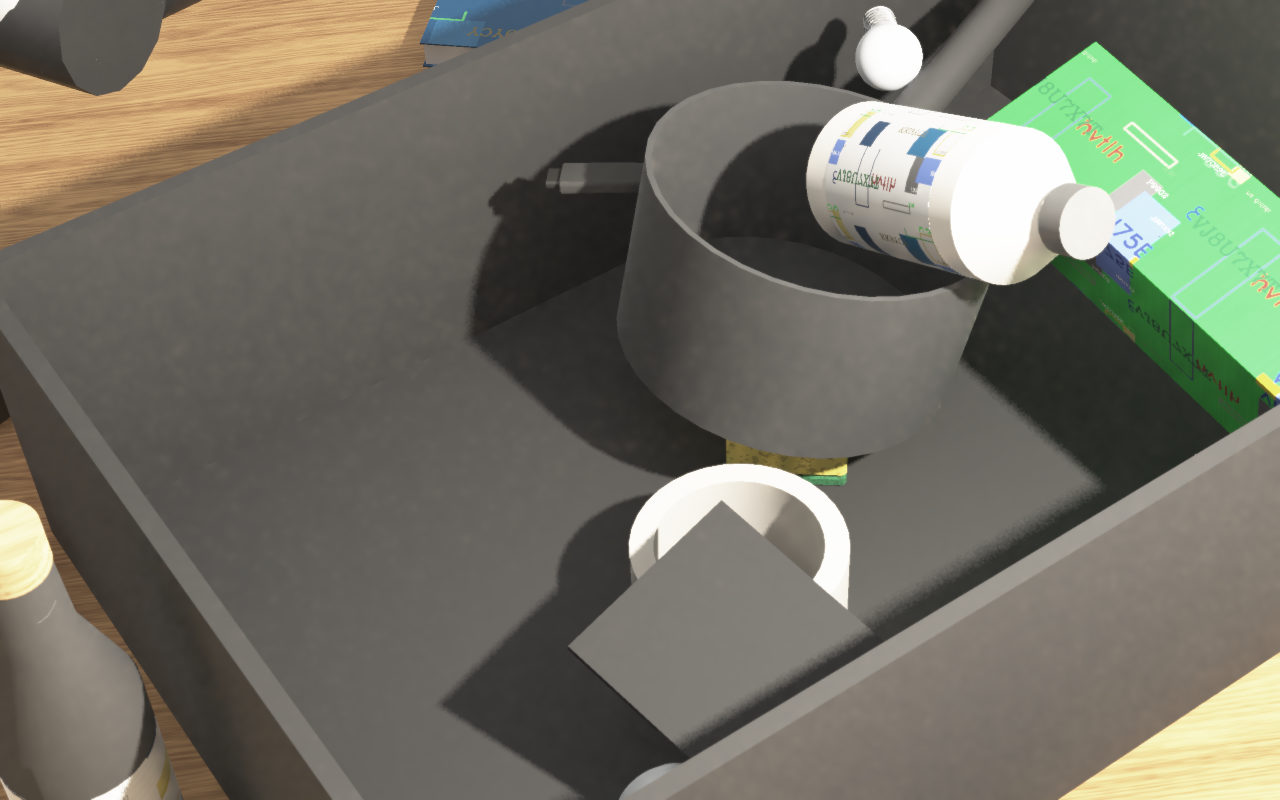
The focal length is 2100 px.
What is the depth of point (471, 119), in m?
1.01
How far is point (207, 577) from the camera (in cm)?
99.0
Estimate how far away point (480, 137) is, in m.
1.02
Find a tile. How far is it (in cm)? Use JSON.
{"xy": [719, 634], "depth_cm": 86.5}
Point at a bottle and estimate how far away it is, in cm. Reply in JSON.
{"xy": [953, 192], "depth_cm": 87.8}
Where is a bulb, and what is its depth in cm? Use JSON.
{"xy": [887, 51], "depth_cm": 103.7}
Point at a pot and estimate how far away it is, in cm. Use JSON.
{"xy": [764, 328], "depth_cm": 91.6}
